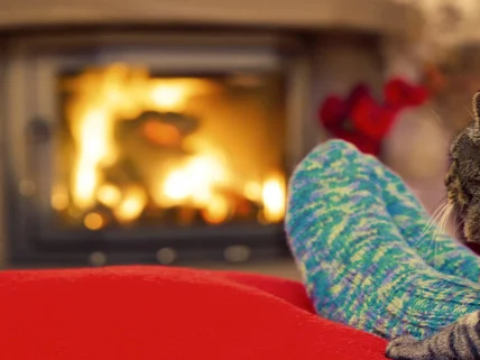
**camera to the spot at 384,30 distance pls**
Looks like 2.67 m.

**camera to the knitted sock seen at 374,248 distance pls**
Looks like 1.36 m.

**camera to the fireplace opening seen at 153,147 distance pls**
Looks like 2.60 m.

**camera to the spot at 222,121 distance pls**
Looks like 2.64 m.

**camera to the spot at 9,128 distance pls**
Looks like 2.55 m.

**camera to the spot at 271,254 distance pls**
Looks like 2.62 m.

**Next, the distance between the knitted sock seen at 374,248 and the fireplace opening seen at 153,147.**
About 1.30 m.

